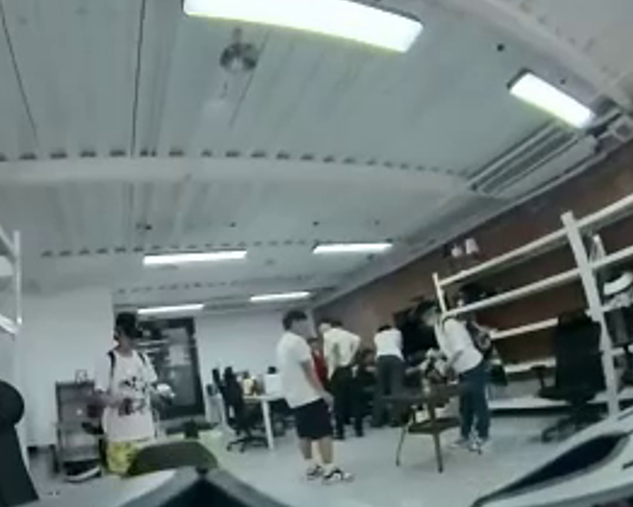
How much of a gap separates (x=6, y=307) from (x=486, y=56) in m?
5.728

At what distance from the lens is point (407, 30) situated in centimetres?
174.9

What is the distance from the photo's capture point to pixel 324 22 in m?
1.592

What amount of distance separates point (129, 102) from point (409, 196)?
3427 mm

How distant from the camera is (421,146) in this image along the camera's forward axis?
3660mm

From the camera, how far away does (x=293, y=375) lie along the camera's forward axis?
10.450ft

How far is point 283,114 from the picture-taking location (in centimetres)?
271.4

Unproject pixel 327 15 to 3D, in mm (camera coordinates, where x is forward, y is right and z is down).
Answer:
(1558, 98, -1071)

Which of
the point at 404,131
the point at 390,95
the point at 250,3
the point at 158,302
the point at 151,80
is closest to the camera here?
the point at 250,3

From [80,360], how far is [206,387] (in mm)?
1814

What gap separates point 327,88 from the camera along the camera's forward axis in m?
2.570

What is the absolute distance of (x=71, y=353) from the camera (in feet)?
13.146

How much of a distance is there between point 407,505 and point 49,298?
4.803m

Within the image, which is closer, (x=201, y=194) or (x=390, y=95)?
(x=390, y=95)

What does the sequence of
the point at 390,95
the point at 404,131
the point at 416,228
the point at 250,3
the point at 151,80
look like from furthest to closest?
the point at 416,228, the point at 404,131, the point at 390,95, the point at 151,80, the point at 250,3

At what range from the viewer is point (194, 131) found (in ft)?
8.483

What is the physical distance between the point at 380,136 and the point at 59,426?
5.085m

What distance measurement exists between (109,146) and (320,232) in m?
3.057

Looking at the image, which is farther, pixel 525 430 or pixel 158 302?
pixel 158 302

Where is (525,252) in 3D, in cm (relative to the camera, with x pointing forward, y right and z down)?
(416.0, 238.9, -4.8)

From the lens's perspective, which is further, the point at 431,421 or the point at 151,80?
the point at 431,421

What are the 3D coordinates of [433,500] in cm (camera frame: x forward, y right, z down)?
(223.9, 89.7, 164.6)

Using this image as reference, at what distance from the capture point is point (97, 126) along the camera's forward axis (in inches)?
85.57
